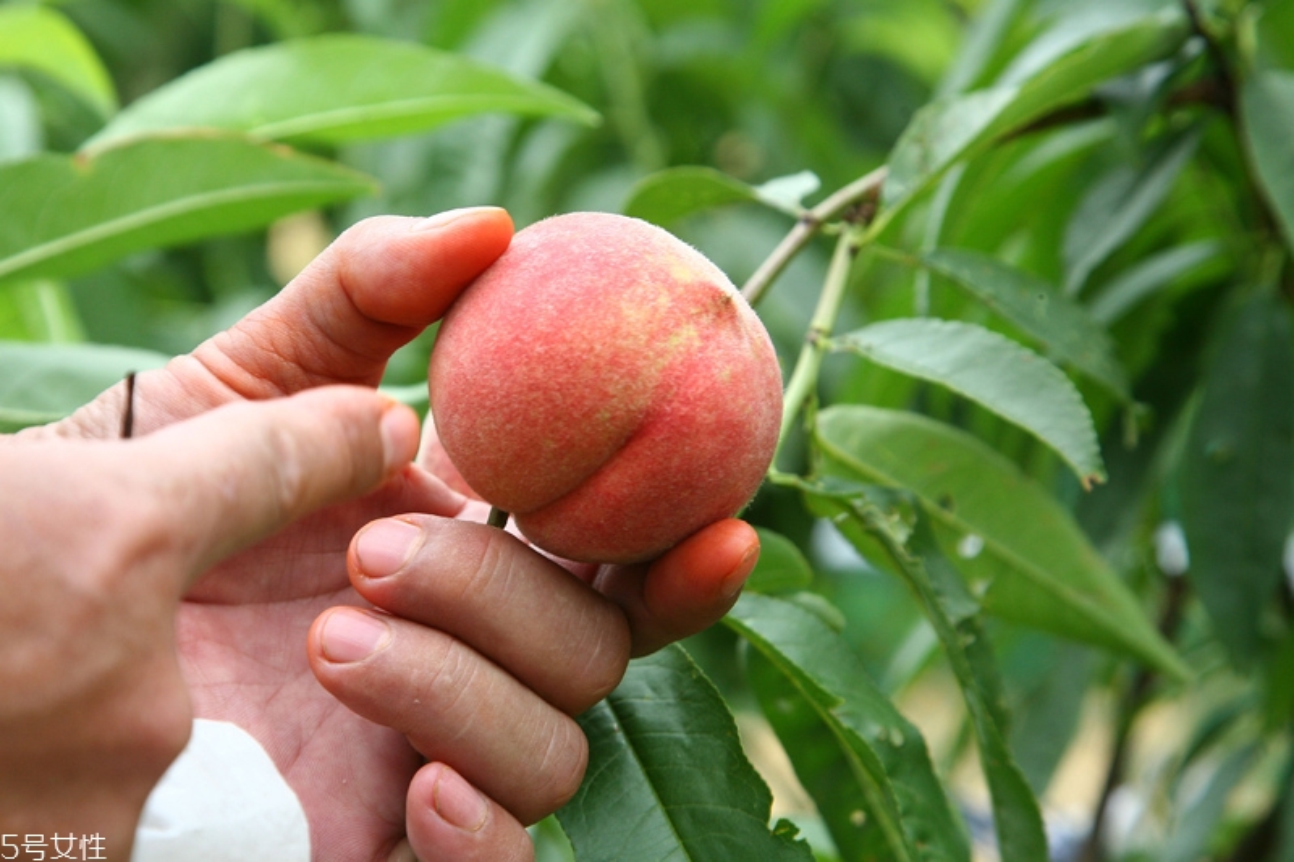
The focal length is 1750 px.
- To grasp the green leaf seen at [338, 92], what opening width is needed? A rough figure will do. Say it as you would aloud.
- Three centimetres
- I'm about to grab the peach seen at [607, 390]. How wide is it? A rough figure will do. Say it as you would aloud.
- Six centimetres
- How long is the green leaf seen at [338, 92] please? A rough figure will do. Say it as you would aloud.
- Thirteen centimetres
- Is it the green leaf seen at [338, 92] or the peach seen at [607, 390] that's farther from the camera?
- The green leaf
